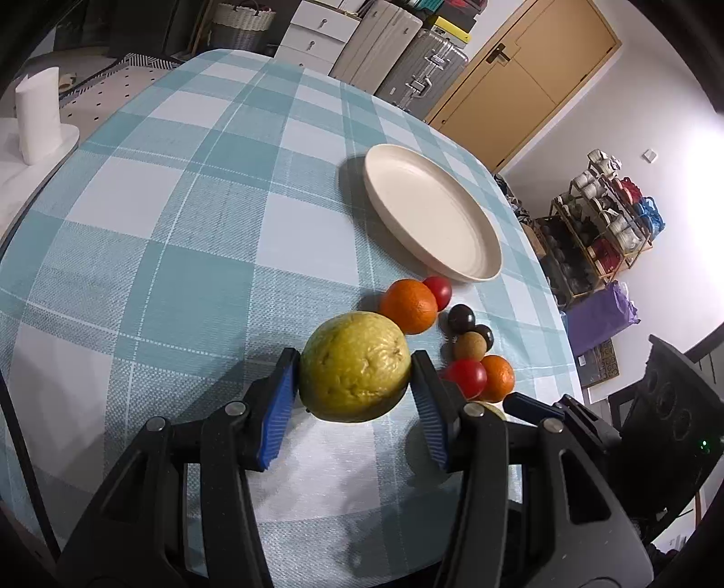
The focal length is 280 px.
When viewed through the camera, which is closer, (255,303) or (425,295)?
(255,303)

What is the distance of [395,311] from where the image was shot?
176mm

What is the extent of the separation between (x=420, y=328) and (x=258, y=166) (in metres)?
0.185

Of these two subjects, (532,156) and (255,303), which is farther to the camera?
(532,156)

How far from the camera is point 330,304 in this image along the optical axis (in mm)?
181

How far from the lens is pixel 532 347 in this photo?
291mm

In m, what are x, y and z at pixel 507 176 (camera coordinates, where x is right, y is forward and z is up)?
(1.491, 2.276, 1.051)

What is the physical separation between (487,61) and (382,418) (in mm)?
2369

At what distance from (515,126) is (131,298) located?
2.701 m

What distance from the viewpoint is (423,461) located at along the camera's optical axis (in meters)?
0.151

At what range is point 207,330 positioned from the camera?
13.3cm

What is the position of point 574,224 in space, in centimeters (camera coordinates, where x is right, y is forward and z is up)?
(138.0, 131.5, 37.3)

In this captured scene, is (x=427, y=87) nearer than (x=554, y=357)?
No

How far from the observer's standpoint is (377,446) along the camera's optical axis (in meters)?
0.144

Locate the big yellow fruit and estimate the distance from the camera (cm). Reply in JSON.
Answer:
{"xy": [355, 367], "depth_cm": 9.5}

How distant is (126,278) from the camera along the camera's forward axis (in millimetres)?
119

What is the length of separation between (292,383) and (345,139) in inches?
12.03

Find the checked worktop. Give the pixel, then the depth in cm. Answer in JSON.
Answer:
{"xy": [190, 234], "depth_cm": 15.3}

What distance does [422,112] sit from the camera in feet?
4.692
